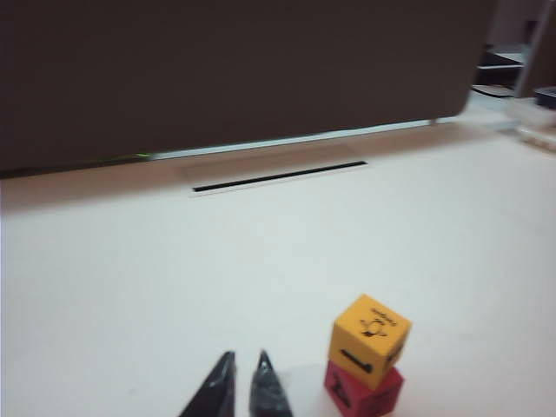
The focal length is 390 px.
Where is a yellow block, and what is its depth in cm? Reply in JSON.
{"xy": [369, 334], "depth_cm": 33.3}
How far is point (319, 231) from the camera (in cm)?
61.6
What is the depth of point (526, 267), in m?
0.58
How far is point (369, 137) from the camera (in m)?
0.95
